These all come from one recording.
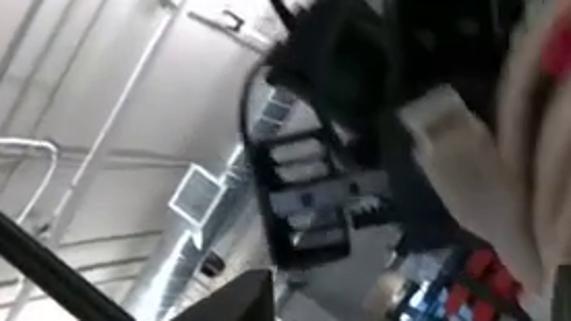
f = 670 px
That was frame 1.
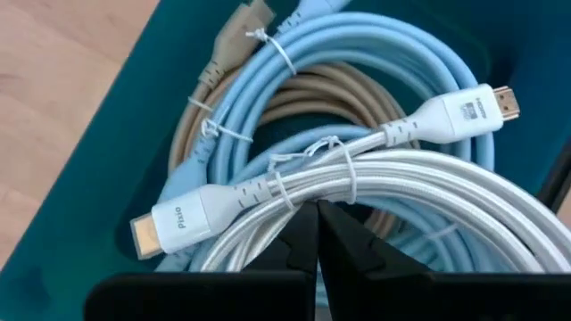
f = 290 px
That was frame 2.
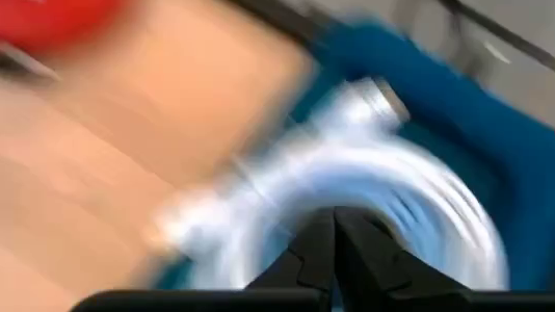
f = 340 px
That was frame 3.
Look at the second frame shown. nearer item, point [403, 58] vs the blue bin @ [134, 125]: Point [403, 58]
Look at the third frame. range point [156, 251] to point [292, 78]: 0.17 metres
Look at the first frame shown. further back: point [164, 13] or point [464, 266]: Point [164, 13]
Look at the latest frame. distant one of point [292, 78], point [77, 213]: Point [292, 78]
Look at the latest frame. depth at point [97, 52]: 0.27 metres
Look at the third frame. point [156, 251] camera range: 0.23 metres
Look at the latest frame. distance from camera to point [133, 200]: 0.24 metres
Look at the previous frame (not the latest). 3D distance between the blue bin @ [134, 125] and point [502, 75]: 0.24 metres
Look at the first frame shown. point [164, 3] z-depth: 3.39 metres
